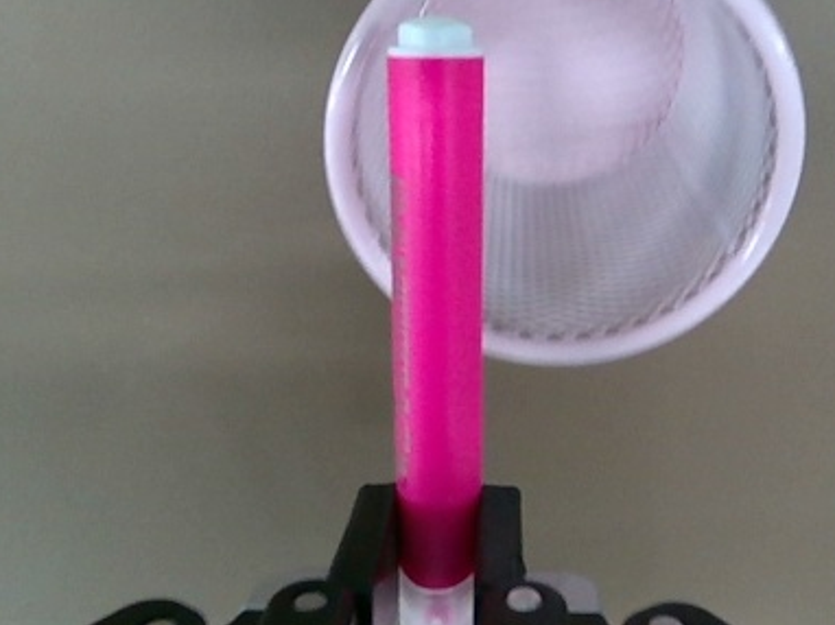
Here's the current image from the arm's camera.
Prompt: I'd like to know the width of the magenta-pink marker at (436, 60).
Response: 14 millimeters

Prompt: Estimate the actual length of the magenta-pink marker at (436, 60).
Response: 96 millimeters

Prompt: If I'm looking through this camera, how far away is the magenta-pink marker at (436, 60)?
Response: 125 millimeters

